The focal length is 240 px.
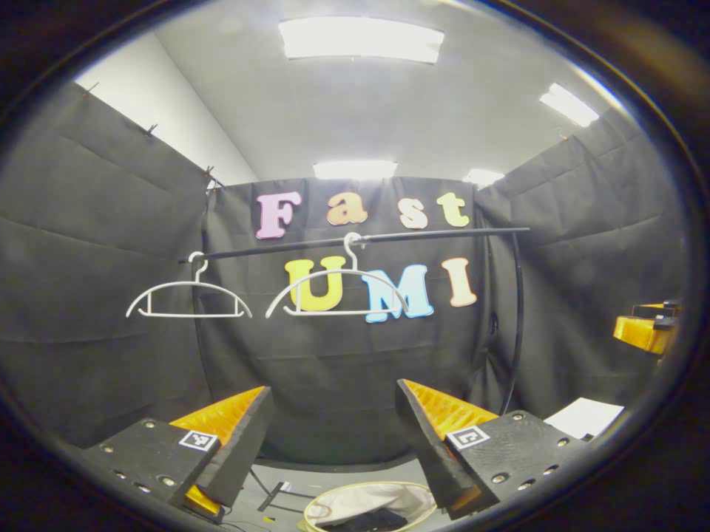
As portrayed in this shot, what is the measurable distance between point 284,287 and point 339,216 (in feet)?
1.914

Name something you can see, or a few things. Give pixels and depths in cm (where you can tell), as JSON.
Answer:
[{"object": "white sheet", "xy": [587, 418]}, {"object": "yellow-rimmed laundry hamper", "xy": [370, 506]}, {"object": "curved black leg", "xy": [518, 333]}, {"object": "black rail", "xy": [362, 239], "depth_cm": 56.2}]

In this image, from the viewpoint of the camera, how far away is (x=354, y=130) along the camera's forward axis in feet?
7.969

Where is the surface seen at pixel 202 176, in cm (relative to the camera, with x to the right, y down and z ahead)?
(-107.0, -74.7, 132.1)

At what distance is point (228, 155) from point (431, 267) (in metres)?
2.683

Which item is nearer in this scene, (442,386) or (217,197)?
(442,386)

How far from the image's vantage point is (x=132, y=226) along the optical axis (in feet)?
2.312

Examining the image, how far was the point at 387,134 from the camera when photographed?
246.1cm

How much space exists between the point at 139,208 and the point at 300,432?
1.496 m

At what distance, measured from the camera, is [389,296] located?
1.171 m

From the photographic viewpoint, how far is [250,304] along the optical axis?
1.149 m

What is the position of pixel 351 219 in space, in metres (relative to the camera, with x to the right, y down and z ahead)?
(-0.016, -0.319, 1.389)

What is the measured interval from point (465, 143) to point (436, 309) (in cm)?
249.9

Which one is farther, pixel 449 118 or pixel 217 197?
pixel 449 118

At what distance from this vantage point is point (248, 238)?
1327 millimetres

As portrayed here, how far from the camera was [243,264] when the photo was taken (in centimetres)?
124.0

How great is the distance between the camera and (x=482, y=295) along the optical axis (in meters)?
1.139

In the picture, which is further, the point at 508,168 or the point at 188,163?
the point at 508,168
